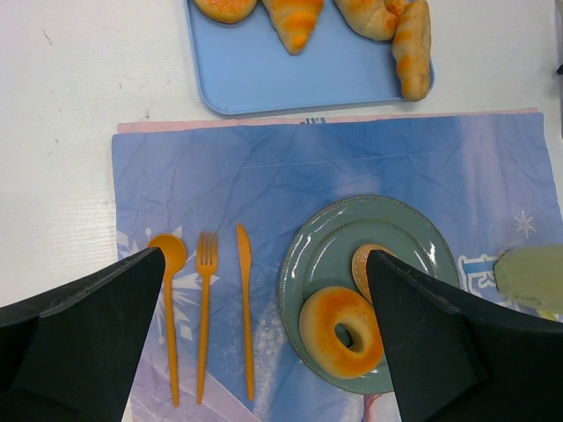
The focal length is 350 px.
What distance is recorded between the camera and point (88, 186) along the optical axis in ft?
1.176

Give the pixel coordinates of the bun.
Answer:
(362, 264)

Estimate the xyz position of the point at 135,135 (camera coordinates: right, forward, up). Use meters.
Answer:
(-0.155, 0.373, 0.088)

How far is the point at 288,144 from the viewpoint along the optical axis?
0.407 meters

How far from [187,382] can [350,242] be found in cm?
23.2

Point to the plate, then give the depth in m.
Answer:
(303,272), 0.383 m

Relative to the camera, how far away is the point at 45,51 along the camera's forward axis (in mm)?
366

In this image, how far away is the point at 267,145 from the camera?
401 millimetres

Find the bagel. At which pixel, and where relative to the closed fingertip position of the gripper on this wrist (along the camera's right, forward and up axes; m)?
(341,331), offset (0.072, 0.209, -0.103)

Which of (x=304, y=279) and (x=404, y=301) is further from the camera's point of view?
(x=304, y=279)

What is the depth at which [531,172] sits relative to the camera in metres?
0.474

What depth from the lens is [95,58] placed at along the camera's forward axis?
0.376 meters

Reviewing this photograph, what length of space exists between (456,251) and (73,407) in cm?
44.7

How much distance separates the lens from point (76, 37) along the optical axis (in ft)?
1.229

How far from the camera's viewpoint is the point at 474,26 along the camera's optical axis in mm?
488

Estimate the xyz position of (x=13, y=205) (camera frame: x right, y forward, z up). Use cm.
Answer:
(-26.7, 34.2, 1.1)

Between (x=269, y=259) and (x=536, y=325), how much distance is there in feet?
1.059

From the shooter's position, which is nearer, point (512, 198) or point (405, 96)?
point (405, 96)

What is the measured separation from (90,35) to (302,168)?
0.917ft

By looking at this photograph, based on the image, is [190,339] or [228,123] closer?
[190,339]
